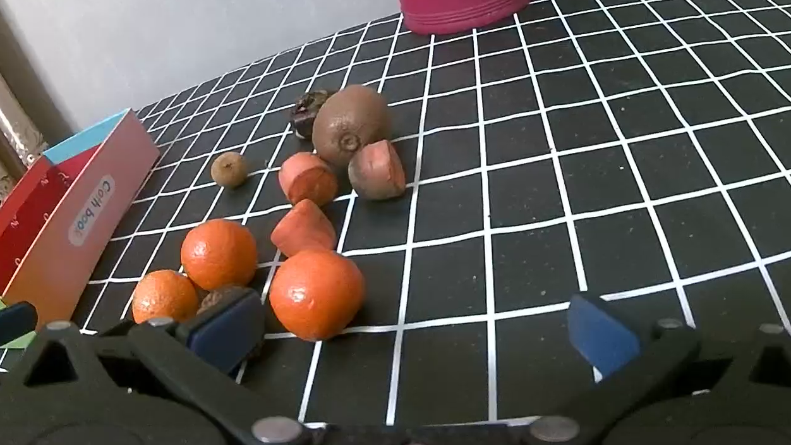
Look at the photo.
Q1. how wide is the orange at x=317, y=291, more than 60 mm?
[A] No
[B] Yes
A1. [A]

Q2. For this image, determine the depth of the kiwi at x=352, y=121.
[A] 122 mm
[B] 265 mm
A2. [B]

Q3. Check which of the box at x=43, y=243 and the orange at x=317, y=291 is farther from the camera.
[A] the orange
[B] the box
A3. [B]

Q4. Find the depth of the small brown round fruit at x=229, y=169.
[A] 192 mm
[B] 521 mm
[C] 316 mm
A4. [C]

